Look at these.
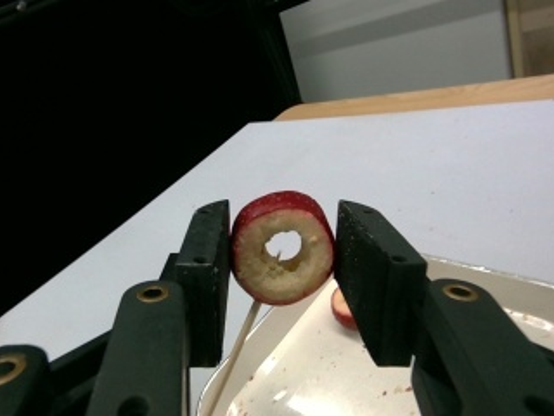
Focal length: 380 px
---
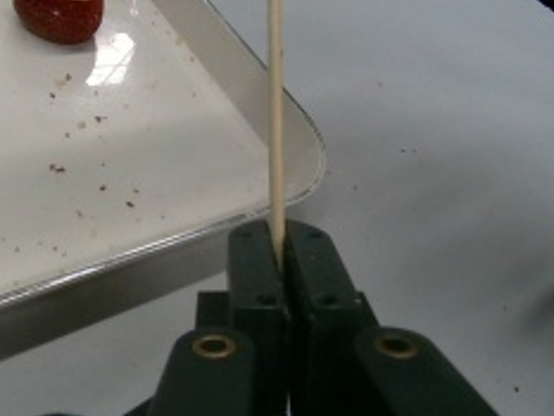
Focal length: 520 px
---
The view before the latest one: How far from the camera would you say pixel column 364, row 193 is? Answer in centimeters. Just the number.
32.7

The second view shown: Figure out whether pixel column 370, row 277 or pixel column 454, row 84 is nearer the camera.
pixel column 370, row 277

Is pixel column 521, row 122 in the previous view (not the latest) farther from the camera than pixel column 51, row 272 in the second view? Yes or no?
Yes

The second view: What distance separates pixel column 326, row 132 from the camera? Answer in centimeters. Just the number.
21.5

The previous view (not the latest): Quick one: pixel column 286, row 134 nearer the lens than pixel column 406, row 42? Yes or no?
Yes

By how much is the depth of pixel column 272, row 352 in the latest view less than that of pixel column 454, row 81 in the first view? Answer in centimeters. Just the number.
125.2

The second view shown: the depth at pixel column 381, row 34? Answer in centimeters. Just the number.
29.0

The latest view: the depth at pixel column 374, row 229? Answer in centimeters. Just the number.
18.9

